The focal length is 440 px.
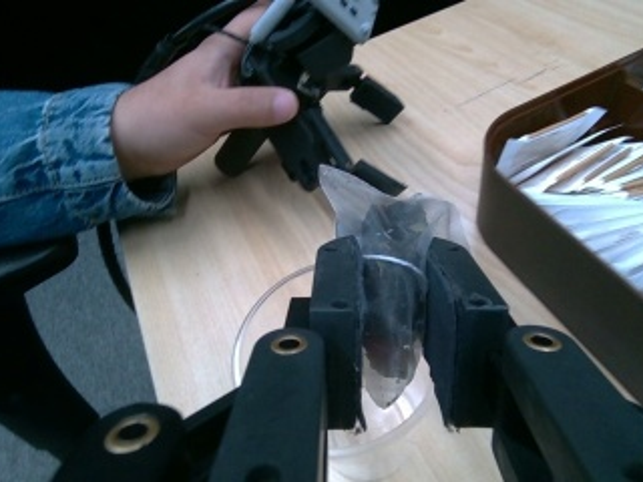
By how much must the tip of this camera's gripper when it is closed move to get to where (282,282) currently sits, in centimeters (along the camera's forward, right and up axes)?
(16.8, -4.1, -2.0)

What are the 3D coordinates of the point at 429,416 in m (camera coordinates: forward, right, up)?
(0.211, 0.053, -0.086)

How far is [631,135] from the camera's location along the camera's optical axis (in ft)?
0.866

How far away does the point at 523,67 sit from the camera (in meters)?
0.379

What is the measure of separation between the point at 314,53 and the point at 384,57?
0.203 metres

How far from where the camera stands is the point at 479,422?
77mm

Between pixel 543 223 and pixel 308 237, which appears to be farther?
pixel 308 237

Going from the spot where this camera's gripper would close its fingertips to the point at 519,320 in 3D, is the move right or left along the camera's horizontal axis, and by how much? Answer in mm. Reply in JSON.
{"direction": "right", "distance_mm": 92}

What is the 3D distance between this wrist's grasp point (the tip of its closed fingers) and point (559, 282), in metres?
0.142

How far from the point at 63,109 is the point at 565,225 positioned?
0.948 feet

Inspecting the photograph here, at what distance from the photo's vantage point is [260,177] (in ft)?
1.148

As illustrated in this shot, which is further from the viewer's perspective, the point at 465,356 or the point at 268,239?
the point at 268,239

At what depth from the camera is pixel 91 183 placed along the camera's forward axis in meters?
0.276

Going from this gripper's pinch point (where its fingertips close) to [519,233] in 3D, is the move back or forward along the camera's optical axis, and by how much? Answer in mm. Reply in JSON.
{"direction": "forward", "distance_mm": 113}

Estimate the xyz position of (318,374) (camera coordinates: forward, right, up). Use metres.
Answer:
(0.063, 0.000, -0.019)

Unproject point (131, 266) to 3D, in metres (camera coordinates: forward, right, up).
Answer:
(0.316, -0.132, -0.018)

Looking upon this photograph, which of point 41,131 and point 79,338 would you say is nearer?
point 41,131

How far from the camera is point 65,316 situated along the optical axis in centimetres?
133.2

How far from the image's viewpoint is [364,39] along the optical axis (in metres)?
0.240

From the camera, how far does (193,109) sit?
0.257 meters

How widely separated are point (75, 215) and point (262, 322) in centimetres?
13.9

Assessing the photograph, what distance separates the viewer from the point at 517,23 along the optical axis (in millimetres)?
426

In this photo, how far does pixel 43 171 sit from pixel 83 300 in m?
1.232

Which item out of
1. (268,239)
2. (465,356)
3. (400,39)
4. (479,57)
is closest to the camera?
(465,356)

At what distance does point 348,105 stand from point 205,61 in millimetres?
158

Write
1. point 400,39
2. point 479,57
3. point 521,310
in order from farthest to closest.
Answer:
point 400,39, point 479,57, point 521,310

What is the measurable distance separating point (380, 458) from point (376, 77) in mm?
332
